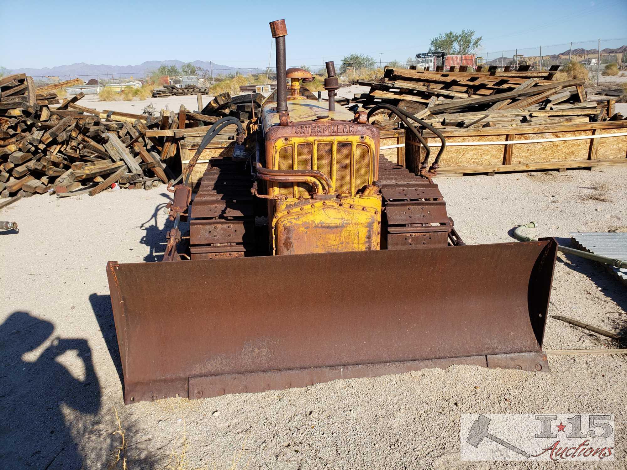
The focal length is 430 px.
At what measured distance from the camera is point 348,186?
12.7 ft

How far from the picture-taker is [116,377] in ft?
12.1

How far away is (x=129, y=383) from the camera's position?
11.2 ft

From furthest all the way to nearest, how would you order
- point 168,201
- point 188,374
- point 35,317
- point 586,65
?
point 586,65, point 168,201, point 35,317, point 188,374

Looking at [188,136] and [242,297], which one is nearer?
[242,297]

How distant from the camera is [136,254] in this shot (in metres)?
6.06

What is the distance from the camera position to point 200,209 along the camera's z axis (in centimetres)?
431

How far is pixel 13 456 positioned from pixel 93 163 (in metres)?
8.21

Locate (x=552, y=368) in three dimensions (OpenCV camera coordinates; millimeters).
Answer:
(2022, 1131, 3676)

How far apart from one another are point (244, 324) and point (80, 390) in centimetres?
144

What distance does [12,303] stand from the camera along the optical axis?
197 inches

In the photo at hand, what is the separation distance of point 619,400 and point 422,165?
10.4 feet

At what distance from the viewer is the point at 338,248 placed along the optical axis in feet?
12.4

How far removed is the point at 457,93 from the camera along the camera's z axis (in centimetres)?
1193

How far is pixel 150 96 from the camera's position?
33.2m

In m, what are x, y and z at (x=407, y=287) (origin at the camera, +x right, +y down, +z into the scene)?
(0.79, 0.45, 3.66)

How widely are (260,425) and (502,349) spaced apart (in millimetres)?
2092

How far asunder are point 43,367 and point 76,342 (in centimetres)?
39

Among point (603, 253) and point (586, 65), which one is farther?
point (586, 65)

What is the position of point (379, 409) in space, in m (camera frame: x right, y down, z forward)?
(0.50, 1.33, 3.31)

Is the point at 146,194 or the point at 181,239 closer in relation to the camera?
the point at 181,239

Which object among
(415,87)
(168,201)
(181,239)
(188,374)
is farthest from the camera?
(415,87)

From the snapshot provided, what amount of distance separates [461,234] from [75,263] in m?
5.53
